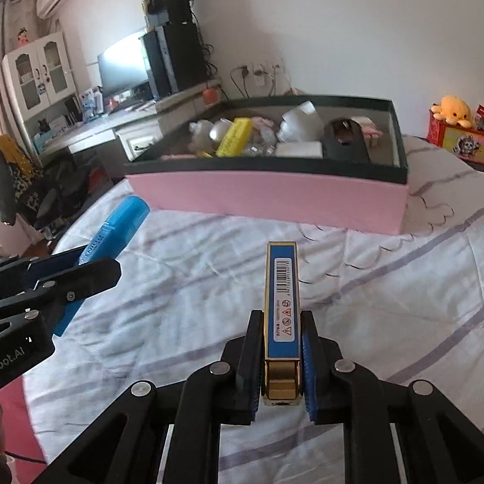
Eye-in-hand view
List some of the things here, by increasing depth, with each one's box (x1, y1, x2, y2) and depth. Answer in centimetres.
- pink and green box: [125, 96, 409, 235], 17.6 cm
- yellow box: [216, 118, 252, 157], 24.9 cm
- orange plush toy: [431, 95, 472, 128], 77.0 cm
- white desk: [40, 80, 220, 163], 85.8 cm
- black speaker: [155, 21, 208, 93], 90.2 cm
- black speaker: [141, 30, 173, 99], 92.9 cm
- computer monitor: [98, 29, 148, 97], 103.6 cm

